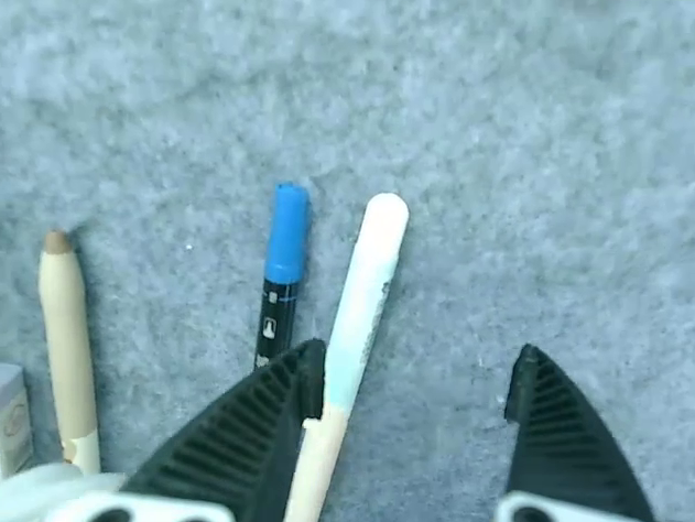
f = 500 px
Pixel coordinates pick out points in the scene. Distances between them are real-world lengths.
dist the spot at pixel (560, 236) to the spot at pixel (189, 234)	4 inches
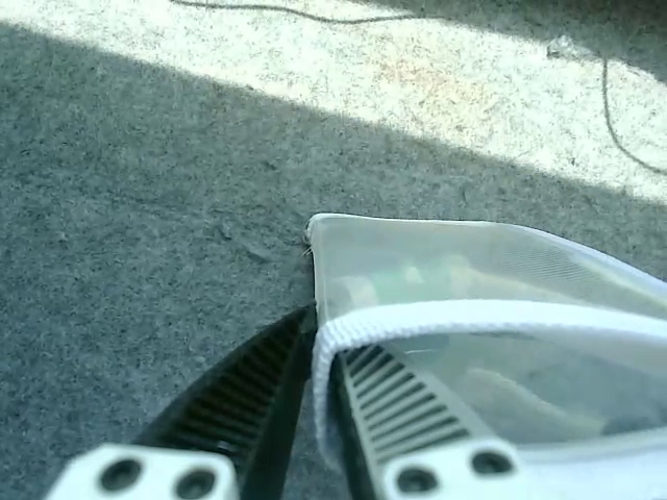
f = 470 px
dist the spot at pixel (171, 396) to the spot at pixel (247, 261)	4 inches
